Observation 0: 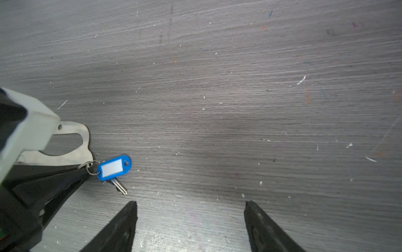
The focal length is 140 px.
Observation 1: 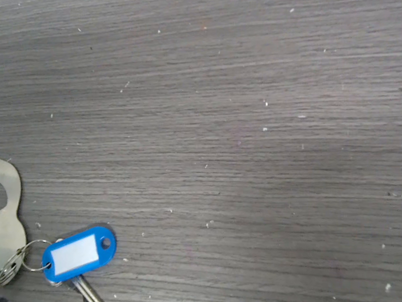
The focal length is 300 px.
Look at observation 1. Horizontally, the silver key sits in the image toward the left.
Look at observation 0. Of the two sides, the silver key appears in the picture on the left.
